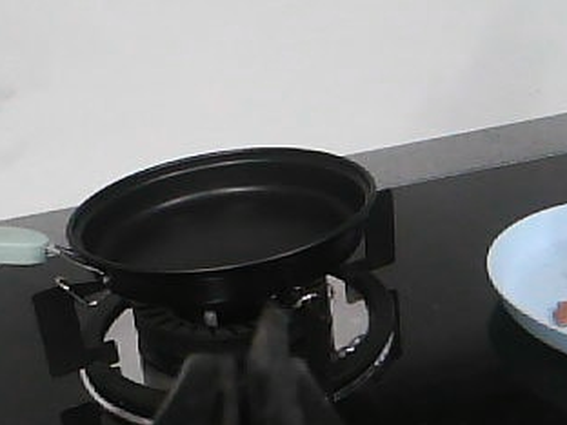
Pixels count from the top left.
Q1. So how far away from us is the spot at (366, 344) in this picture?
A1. 18.7 inches.

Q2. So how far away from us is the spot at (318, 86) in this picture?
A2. 30.1 inches.

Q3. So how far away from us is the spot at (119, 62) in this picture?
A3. 28.1 inches.

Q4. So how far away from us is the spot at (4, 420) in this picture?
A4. 18.2 inches.

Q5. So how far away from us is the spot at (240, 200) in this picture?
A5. 21.4 inches.

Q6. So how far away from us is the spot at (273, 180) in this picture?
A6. 21.4 inches.

